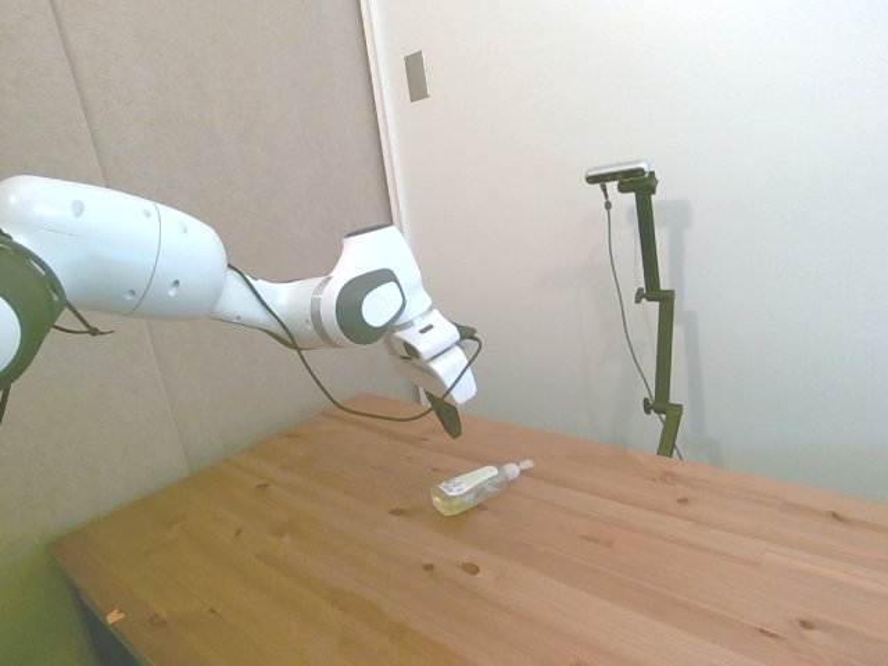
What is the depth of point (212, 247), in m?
0.520
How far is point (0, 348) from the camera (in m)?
0.357
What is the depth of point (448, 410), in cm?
83.1
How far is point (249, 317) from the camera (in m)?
0.678
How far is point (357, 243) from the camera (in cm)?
70.3
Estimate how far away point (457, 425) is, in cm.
85.1
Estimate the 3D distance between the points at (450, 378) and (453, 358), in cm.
2.6
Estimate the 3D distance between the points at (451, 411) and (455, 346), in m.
0.137
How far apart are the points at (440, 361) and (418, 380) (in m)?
0.114
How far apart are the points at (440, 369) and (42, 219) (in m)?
0.447
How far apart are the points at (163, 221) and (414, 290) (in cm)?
33.2
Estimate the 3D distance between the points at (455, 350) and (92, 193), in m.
0.438
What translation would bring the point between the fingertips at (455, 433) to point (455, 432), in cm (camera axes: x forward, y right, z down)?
-1.1, 0.0, -0.4
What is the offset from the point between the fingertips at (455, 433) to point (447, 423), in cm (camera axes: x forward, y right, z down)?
-2.5, -1.3, -1.9
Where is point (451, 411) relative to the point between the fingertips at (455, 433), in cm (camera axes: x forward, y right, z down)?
-3.1, -0.7, -3.9
